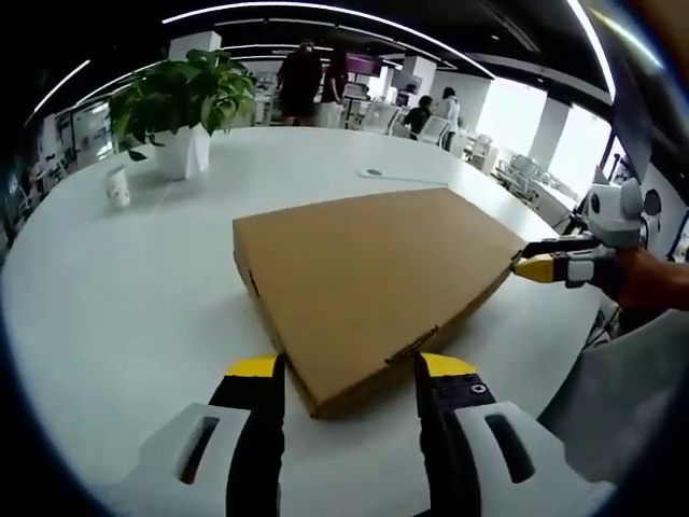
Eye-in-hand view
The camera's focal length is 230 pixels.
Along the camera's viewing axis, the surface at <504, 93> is 351 cm out.
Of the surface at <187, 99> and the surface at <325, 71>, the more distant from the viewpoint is the surface at <325, 71>.
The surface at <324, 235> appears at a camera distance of 18 cm.
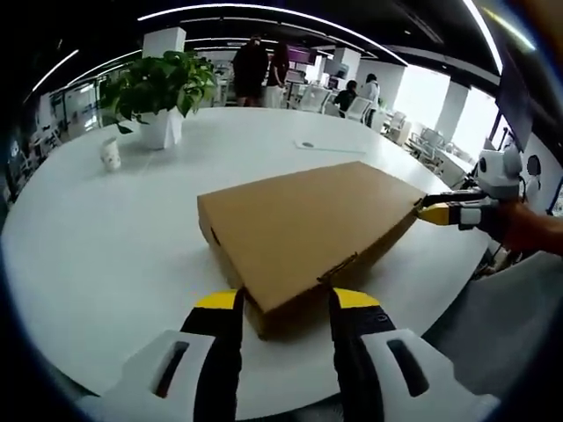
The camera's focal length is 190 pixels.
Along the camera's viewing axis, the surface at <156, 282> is 19 cm out.
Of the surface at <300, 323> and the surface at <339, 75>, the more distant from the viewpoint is the surface at <339, 75>.
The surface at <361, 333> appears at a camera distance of 6 cm.
